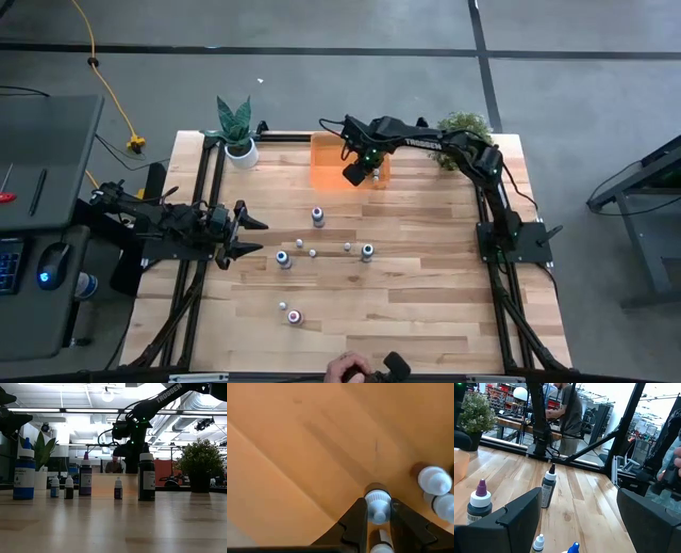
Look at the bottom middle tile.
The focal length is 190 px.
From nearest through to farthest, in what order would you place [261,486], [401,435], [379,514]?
[379,514] → [401,435] → [261,486]

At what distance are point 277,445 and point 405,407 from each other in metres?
0.108

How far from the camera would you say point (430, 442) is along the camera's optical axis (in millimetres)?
145

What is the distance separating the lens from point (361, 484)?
157mm

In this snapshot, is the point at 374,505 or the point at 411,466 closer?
the point at 374,505

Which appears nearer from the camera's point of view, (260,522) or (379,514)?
(379,514)

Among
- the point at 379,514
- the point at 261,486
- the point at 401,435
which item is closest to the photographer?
the point at 379,514

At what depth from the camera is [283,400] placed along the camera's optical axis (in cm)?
15.6

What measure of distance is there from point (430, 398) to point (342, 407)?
0.068 metres

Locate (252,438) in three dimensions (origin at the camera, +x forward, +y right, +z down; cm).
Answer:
(16.3, -7.1, -2.4)

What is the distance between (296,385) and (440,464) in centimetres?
13.1

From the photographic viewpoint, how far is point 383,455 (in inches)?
5.97

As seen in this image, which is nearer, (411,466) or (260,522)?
(411,466)

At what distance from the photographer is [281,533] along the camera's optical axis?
6.87 inches

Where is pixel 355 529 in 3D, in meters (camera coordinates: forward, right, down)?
(0.068, 0.005, 0.022)

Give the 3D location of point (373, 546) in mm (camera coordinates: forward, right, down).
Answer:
(139, 25, 59)

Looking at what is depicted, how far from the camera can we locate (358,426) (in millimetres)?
151

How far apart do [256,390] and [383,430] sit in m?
0.105

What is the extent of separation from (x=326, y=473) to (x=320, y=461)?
0.011 m

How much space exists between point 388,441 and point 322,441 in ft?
0.175

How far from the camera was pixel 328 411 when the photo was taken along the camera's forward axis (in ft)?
0.499

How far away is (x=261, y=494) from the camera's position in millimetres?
172

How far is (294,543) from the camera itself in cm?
17.4
